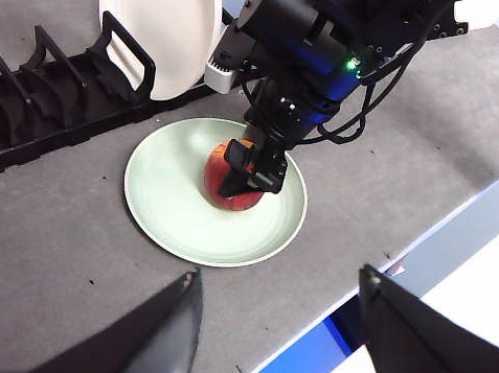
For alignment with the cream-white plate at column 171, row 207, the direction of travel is left.
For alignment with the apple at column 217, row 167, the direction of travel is left.
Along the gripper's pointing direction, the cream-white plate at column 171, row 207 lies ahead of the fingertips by 0.357 m.
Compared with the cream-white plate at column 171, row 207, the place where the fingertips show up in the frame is lower.
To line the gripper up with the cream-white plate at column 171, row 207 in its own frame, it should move 0.120 m left and 0.129 m down.
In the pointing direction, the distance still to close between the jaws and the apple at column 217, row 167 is 0.357 m.
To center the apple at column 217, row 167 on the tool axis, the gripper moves 0.068 m left and 0.083 m down.
